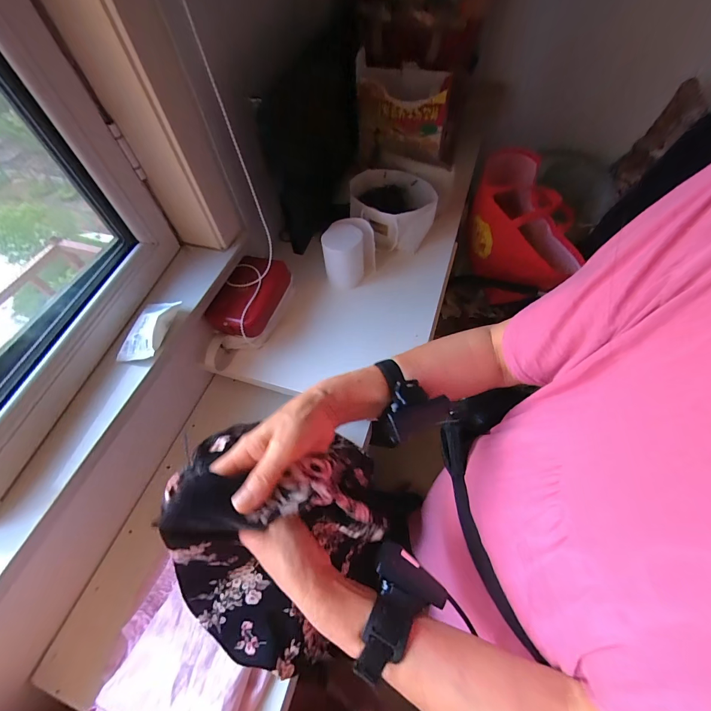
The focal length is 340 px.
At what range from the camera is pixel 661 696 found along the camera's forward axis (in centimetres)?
18.9

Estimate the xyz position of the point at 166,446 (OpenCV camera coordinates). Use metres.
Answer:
(-0.403, 0.193, 0.727)

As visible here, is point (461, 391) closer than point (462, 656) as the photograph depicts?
No

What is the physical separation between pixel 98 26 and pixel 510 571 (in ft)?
2.664

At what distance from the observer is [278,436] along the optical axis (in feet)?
0.979

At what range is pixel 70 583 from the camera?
58.5 cm

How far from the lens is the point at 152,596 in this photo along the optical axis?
556 mm

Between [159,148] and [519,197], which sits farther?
[519,197]

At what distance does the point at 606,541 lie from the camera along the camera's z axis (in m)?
0.231

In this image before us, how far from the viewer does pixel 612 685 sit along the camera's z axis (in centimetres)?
21.8

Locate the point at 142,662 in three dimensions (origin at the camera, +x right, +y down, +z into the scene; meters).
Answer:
(-0.308, 0.443, 0.492)

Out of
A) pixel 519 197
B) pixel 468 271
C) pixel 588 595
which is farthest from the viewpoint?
pixel 468 271

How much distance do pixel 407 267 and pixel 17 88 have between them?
0.776 meters

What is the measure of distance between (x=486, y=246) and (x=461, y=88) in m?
0.469

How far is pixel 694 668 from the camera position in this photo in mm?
176

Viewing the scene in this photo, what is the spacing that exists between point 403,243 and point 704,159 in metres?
0.735

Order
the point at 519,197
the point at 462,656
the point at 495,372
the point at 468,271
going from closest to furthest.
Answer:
the point at 462,656 < the point at 495,372 < the point at 519,197 < the point at 468,271

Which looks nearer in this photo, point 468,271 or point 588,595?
point 588,595

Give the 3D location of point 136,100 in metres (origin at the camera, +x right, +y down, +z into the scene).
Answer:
(-0.332, -0.386, 0.516)

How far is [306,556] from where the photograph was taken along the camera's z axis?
1.041ft

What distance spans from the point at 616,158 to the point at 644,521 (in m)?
1.365

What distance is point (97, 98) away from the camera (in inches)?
20.99

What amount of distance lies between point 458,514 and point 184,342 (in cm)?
62.1
